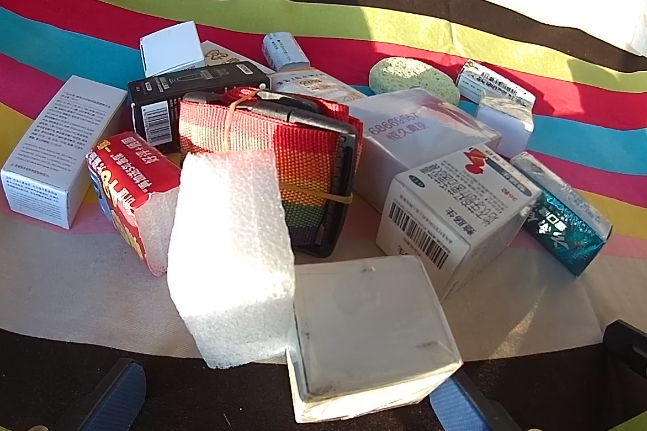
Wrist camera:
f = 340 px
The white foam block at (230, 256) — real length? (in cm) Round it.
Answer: That's around 7 cm.
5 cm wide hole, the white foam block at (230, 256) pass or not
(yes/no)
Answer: Yes.
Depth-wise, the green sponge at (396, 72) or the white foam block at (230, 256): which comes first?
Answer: The white foam block is closest.
